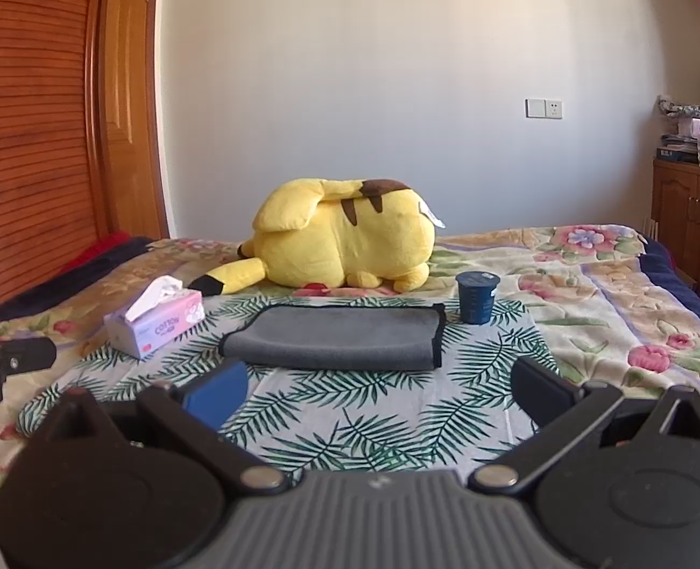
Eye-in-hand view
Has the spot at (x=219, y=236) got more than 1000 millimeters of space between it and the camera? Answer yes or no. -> yes
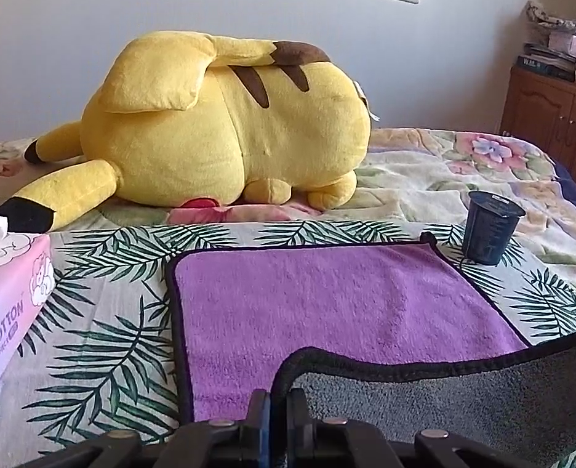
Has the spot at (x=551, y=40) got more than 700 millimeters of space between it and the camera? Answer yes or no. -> yes
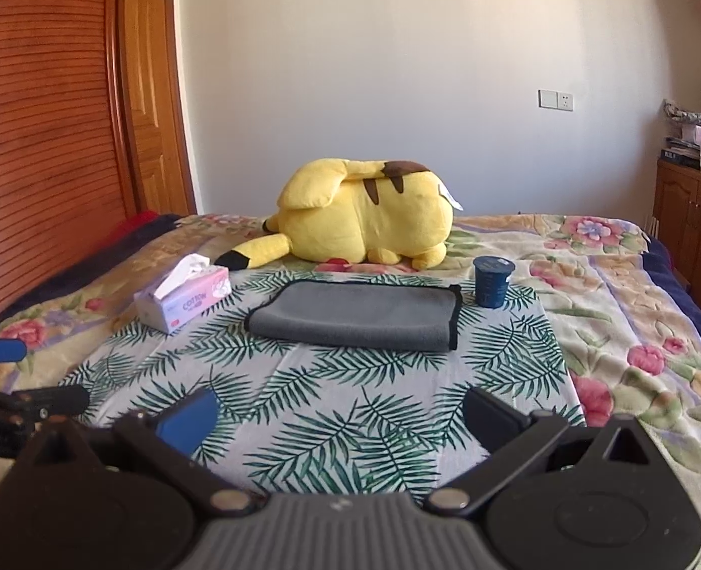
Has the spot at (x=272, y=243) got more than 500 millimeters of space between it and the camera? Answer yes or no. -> yes
